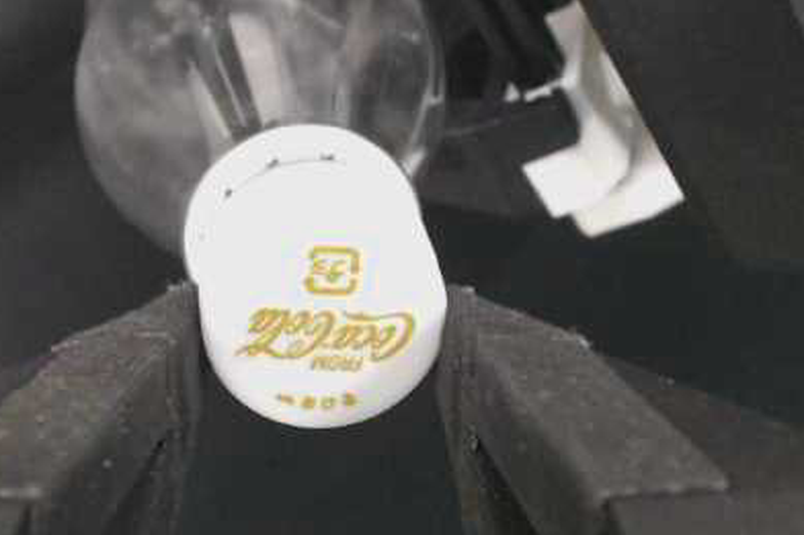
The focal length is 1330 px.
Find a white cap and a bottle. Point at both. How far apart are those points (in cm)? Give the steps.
White cap: pixel (310, 259), depth: about 15.6 cm
Bottle: pixel (261, 64), depth: about 21.7 cm
Offset across the image: about 3.3 cm
Depth offset = 21.7 - 15.6 = 6.1 cm
Straight-line distance = sqrt(offset across the image^2 + depth offset^2) = sqrt(3.3^2 + 6.1^2) = 6.9 cm
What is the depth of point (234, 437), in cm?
37.7
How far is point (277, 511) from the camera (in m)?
0.388
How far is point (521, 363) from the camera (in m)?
0.121
